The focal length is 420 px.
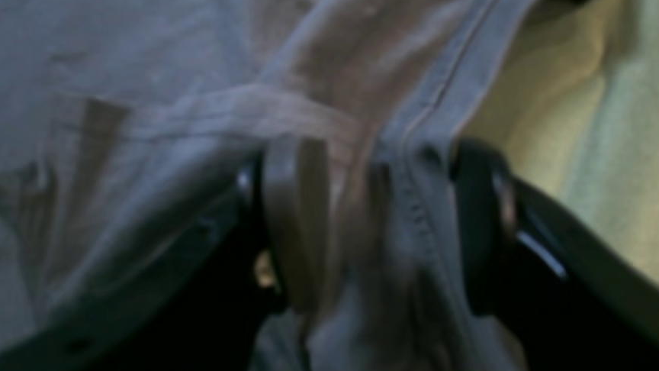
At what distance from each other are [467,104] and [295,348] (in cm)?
9.0

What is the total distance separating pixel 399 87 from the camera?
12.8cm

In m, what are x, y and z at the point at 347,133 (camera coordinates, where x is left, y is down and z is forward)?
(-0.006, -0.016, 0.133)

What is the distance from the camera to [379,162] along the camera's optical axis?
0.415ft

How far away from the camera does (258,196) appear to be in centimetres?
9.1

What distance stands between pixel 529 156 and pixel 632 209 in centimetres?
3.4

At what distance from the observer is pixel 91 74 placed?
201 millimetres

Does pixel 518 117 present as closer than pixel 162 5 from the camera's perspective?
Yes

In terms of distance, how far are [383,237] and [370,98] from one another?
0.044 m

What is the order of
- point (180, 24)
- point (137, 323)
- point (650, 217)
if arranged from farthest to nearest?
point (180, 24)
point (650, 217)
point (137, 323)

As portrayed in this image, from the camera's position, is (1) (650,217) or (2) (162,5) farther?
(2) (162,5)

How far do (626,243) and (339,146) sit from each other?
0.092 metres

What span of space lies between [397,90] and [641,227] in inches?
3.31

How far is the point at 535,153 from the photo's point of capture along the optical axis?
124 mm

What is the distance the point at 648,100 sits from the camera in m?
0.115

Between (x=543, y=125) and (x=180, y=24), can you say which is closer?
(x=543, y=125)

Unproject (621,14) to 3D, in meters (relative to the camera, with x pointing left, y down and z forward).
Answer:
(-0.092, -0.054, 0.122)

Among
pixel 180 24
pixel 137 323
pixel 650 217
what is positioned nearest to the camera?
pixel 137 323

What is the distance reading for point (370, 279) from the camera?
0.412ft

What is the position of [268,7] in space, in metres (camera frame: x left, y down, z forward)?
(0.021, -0.064, 0.158)

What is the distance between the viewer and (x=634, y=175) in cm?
11.4

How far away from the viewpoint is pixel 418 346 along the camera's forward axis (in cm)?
12.1

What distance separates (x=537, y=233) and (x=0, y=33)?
11.29 inches
